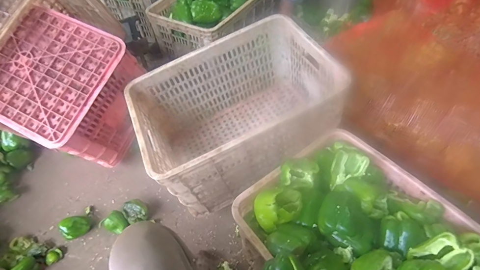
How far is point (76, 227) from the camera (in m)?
0.85
